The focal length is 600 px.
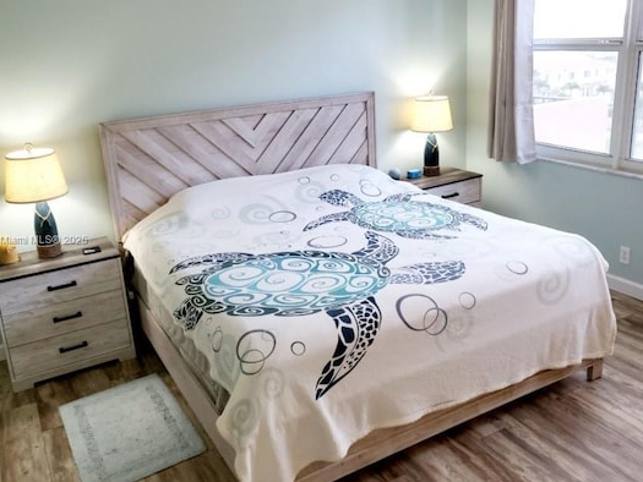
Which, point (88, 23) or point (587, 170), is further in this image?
point (587, 170)

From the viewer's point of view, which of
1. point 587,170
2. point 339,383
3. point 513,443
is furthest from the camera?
point 587,170

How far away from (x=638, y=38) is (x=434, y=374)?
92.5 inches

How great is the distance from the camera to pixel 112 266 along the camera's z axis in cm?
310

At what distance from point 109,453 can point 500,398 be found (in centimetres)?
163

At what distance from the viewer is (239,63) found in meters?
3.60

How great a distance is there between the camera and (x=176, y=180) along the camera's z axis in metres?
3.50

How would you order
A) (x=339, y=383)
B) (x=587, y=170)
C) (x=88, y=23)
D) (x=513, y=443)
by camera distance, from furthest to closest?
(x=587, y=170), (x=88, y=23), (x=513, y=443), (x=339, y=383)

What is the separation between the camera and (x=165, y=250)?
2.91 meters

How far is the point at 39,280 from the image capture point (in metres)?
2.94

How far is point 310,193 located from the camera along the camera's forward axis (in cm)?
353

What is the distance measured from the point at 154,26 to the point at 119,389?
6.41 feet

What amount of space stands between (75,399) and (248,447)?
1454 millimetres

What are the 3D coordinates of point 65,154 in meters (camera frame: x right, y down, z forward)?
(-1.38, -0.47, 3.25)

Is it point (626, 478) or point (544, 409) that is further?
point (544, 409)

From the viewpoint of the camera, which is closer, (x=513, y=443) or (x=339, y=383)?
(x=339, y=383)

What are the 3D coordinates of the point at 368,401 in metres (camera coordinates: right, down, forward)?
(0.16, 0.56, 2.08)

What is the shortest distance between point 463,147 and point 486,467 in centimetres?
286

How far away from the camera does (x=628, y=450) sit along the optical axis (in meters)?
2.33

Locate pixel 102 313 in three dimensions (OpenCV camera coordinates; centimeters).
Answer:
(-114, 38, 313)

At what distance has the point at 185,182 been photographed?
353cm

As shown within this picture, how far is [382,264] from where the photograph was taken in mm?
2548

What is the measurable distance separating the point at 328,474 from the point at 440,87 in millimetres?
3105
